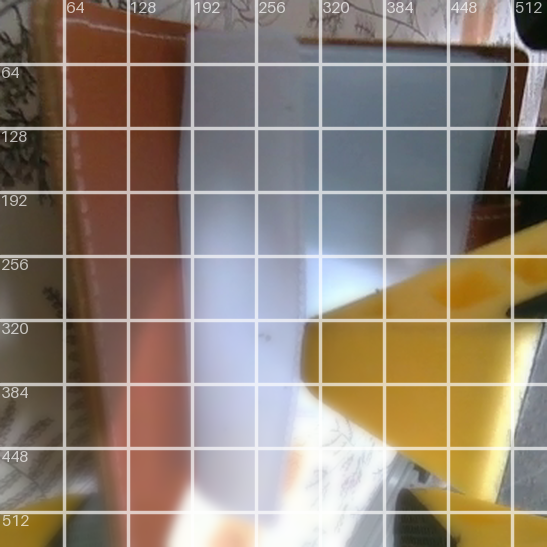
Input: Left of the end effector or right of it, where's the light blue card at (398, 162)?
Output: right
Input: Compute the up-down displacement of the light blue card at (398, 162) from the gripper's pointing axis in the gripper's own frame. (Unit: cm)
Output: 4.2 cm up
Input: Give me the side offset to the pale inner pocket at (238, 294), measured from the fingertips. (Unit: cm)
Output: 0.3 cm left
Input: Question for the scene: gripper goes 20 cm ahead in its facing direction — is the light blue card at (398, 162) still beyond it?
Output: no
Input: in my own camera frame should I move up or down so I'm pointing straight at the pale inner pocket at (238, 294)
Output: up
